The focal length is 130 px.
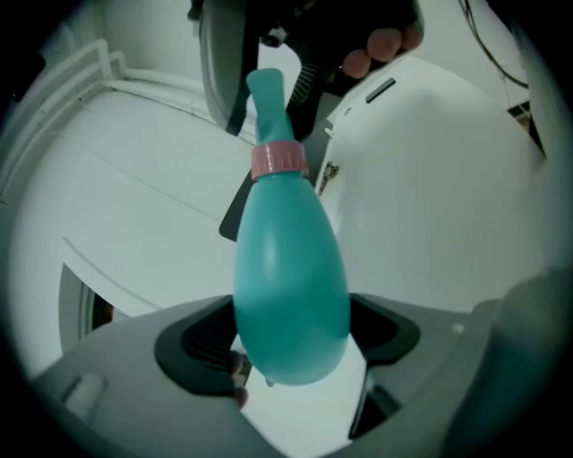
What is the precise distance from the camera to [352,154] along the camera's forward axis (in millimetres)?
395

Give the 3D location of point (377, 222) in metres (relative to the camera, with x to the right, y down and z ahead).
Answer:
(0.170, -0.012, 0.232)

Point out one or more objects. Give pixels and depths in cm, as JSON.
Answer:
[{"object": "collar", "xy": [277, 158], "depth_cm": 7.3}]

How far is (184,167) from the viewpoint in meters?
0.528

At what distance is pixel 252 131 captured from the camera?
63.1 cm

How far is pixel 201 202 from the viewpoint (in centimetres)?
54.7

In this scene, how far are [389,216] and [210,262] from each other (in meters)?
0.622

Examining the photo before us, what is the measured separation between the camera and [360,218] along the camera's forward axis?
0.274 meters

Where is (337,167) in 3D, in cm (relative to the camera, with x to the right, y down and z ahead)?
(17.1, -21.5, 43.9)

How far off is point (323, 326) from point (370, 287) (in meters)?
0.173

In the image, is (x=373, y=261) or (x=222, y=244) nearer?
(x=373, y=261)

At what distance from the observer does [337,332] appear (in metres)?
0.072

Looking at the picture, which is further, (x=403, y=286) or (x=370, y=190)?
(x=370, y=190)

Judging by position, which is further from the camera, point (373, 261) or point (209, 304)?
point (373, 261)

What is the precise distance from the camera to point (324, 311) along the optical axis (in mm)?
68

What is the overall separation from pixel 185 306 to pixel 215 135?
882 millimetres

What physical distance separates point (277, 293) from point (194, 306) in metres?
0.053

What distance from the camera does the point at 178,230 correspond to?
0.478m
